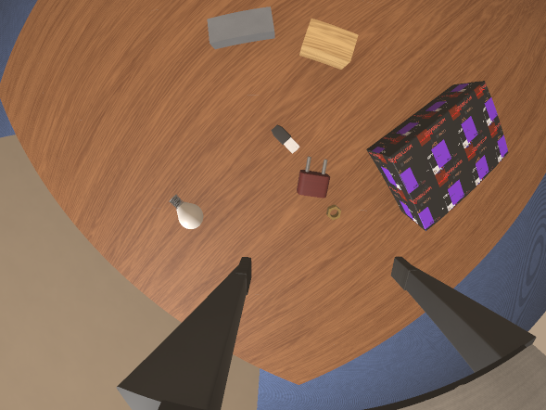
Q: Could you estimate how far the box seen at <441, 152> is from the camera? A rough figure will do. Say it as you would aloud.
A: Nineteen centimetres
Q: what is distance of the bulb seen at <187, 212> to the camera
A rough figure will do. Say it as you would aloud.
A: Twenty-six centimetres
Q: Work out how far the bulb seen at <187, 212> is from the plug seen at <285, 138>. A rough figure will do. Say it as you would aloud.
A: Fourteen centimetres
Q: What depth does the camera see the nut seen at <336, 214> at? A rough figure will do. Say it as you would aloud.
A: Twenty-eight centimetres
